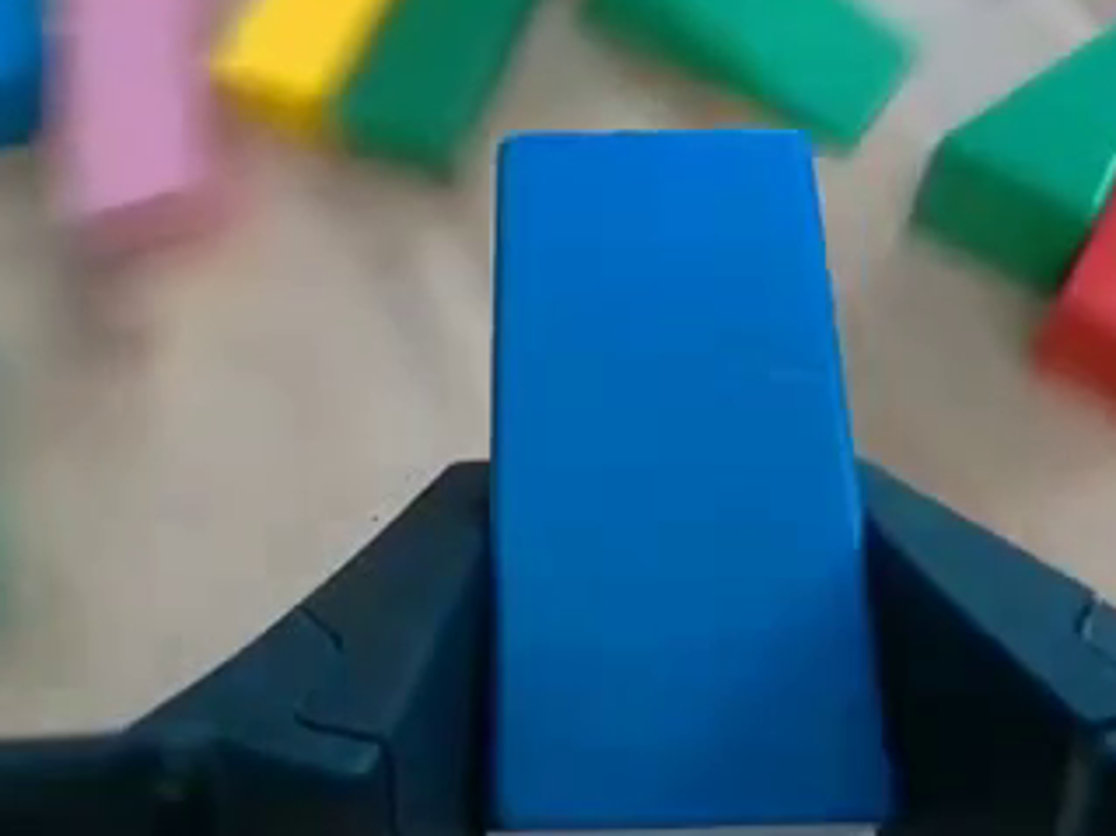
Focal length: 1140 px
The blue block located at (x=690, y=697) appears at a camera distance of 0.08 metres.
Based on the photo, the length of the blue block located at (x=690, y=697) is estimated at 0.06 metres.
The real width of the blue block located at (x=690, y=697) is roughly 0.03 metres.
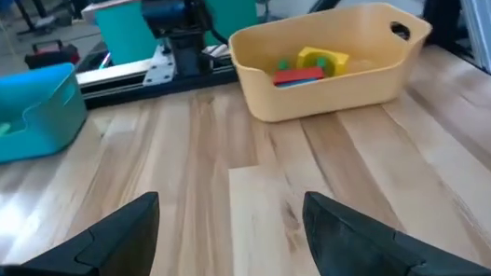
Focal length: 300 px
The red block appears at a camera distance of 0.39 metres.
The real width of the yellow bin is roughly 0.19 metres.
